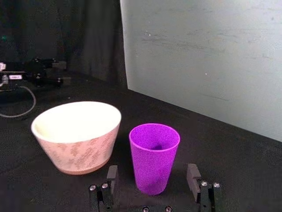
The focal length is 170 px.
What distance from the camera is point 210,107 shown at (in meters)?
0.76

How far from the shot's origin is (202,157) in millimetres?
331

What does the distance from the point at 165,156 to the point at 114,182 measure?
0.08m

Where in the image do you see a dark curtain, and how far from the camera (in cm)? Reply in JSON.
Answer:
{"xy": [58, 36], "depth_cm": 81.2}

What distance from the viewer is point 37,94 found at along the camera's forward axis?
58.5cm

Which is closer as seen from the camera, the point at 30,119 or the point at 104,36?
the point at 30,119

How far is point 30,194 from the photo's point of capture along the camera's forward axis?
0.24 metres

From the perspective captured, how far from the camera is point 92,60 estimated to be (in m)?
0.95

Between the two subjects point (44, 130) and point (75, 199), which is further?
point (44, 130)

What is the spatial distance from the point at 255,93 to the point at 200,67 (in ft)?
0.76

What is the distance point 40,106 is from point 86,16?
1.880ft

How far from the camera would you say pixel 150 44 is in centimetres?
87.7

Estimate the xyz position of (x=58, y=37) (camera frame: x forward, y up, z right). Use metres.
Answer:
(0.816, 0.324, -0.390)

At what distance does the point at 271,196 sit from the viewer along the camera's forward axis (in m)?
0.26

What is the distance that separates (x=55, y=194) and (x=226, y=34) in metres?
0.70

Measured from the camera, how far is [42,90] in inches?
24.34

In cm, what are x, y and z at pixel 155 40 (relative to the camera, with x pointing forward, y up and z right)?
(85.1, 32.1, 7.4)

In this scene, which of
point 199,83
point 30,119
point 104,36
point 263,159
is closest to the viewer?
point 263,159
